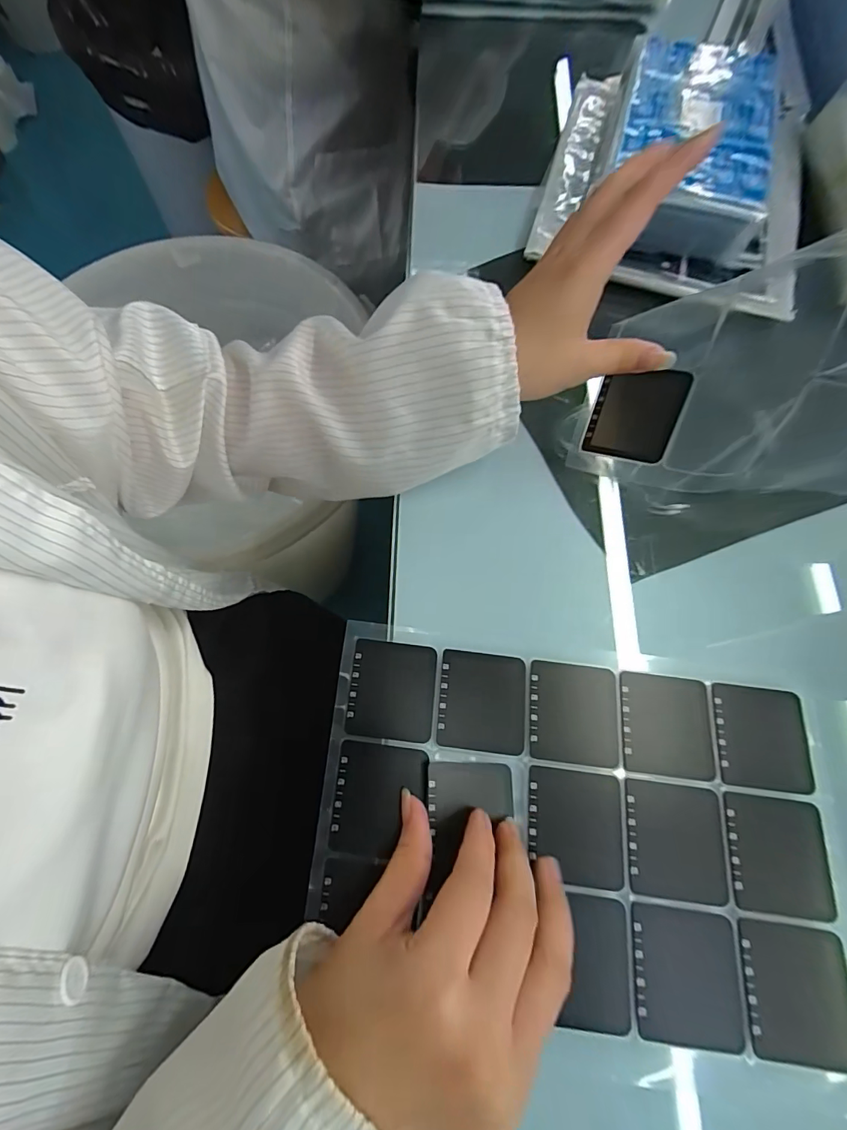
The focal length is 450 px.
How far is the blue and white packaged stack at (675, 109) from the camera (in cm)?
36.2
